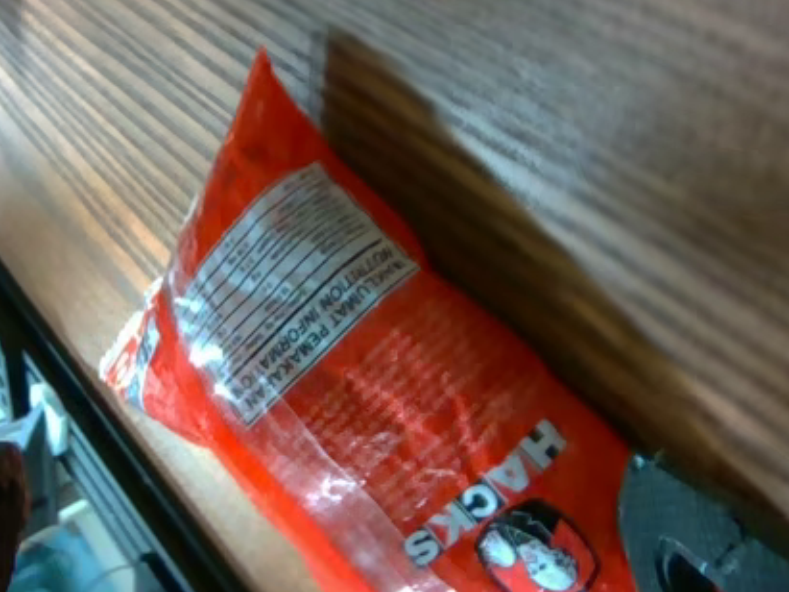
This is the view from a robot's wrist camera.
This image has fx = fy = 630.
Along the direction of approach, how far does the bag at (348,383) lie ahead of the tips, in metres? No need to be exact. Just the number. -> 0.02
